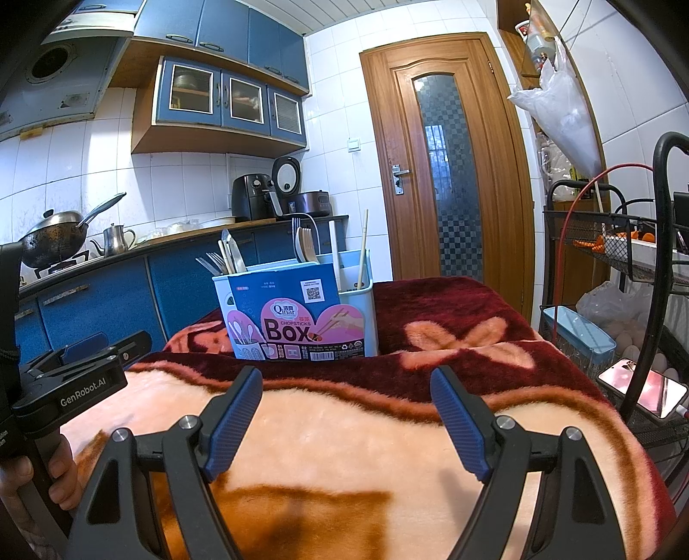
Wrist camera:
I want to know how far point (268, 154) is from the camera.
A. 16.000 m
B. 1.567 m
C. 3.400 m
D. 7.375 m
B.

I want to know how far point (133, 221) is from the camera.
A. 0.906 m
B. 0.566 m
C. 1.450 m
A.

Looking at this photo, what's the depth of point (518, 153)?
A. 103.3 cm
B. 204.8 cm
A.

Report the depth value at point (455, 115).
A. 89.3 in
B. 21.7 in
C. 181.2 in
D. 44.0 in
D.

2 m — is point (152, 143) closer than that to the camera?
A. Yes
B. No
A.

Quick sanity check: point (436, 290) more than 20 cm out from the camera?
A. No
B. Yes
B.

